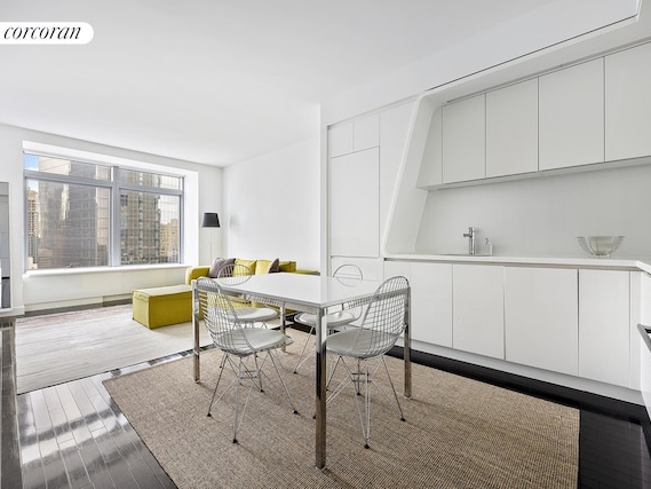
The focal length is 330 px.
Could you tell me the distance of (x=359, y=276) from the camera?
3.45 metres

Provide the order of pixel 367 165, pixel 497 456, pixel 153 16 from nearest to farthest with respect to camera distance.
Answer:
pixel 497 456, pixel 153 16, pixel 367 165

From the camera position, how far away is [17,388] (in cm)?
256

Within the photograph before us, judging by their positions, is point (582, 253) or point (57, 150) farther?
point (57, 150)

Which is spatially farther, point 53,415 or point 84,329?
point 84,329

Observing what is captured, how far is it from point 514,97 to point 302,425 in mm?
3032

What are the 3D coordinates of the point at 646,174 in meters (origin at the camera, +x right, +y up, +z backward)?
(2.44, 0.53, -2.41)

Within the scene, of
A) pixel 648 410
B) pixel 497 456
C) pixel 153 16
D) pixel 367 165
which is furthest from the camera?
pixel 367 165

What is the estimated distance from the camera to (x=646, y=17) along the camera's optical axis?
6.37ft

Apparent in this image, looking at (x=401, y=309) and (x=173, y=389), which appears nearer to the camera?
(x=401, y=309)

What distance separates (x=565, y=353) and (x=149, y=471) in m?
2.70

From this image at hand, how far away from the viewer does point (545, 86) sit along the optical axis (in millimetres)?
2603

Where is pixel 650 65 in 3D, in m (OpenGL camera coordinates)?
(2.18, 1.20, -2.14)

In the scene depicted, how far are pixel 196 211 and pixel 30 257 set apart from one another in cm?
273

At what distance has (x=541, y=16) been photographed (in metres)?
2.38

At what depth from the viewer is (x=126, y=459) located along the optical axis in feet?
5.62

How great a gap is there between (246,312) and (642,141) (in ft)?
10.2

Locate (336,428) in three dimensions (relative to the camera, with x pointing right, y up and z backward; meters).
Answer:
(0.07, -1.09, -1.94)

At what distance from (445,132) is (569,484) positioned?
2.85m

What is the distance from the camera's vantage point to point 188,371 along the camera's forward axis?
2.82m

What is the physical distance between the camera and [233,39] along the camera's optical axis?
9.18 ft

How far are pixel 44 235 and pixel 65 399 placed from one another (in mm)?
4521

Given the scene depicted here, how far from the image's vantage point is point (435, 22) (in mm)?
2571
